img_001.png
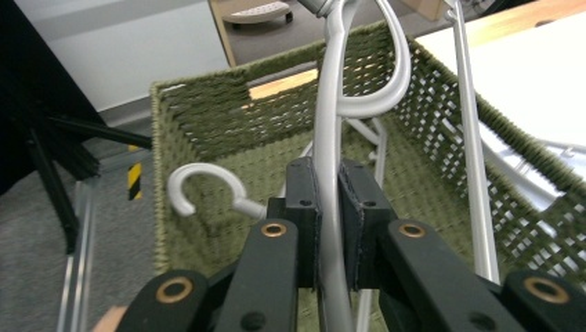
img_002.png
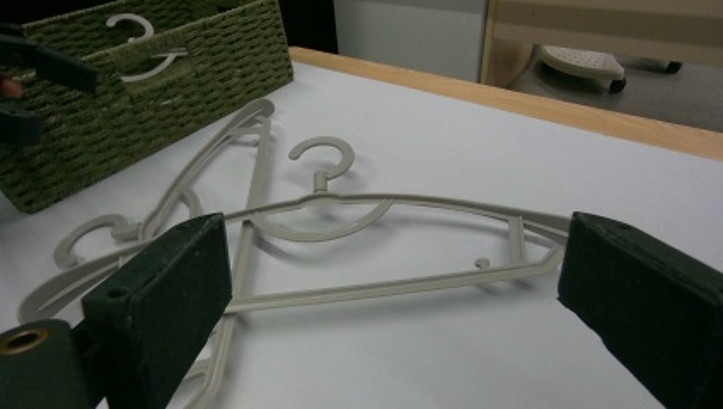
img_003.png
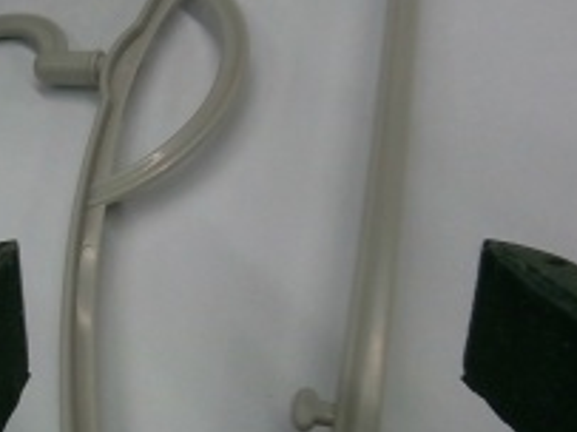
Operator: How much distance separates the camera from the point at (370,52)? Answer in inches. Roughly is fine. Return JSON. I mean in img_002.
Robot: {"value_in": 69}
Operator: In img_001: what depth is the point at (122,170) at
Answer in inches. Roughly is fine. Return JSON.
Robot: {"value_in": 49}
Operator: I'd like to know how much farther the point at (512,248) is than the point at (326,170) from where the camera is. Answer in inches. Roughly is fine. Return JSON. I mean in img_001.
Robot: {"value_in": 6}
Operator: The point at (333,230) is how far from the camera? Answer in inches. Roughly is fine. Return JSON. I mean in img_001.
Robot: {"value_in": 3}
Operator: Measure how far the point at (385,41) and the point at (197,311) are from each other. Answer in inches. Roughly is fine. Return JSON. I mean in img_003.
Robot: {"value_in": 5}
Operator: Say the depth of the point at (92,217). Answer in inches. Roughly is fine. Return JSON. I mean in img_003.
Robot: {"value_in": 8}
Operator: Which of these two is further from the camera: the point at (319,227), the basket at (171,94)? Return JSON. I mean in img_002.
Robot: {"value": "basket at (171,94)"}
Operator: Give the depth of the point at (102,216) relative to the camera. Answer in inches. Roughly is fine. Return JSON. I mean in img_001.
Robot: {"value_in": 44}
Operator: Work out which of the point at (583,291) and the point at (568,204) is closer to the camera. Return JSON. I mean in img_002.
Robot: {"value": "point at (583,291)"}
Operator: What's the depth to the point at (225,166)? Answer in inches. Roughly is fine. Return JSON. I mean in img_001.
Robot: {"value_in": 14}
